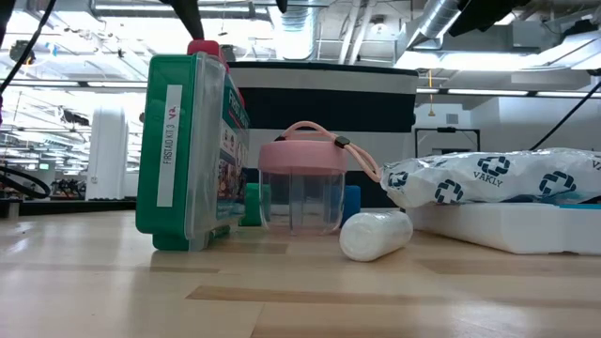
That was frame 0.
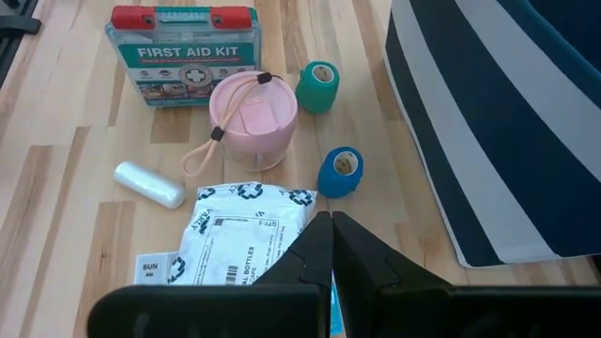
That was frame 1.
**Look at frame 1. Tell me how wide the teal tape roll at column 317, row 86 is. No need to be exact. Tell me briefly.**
Just about 0.05 meters.

